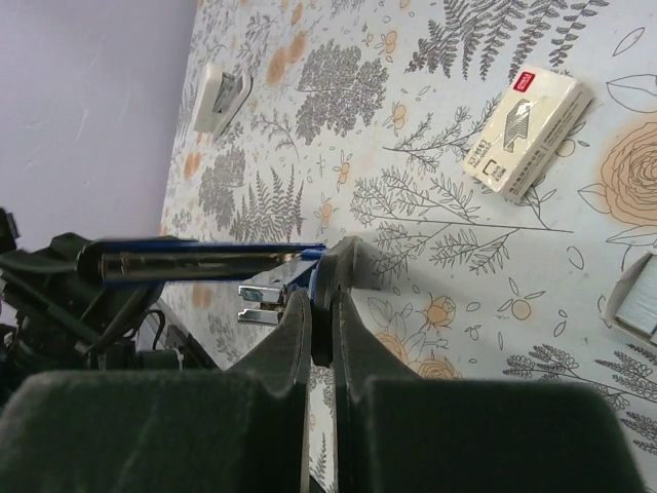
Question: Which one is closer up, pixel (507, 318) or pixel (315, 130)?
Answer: That's pixel (507, 318).

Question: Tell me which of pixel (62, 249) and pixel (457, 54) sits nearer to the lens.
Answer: Pixel (457, 54) is nearer.

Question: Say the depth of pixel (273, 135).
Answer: 16.1 inches from the camera.

